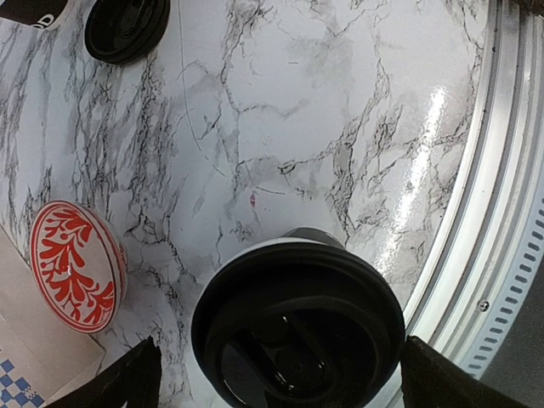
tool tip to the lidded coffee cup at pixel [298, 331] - 1.3 centimeters
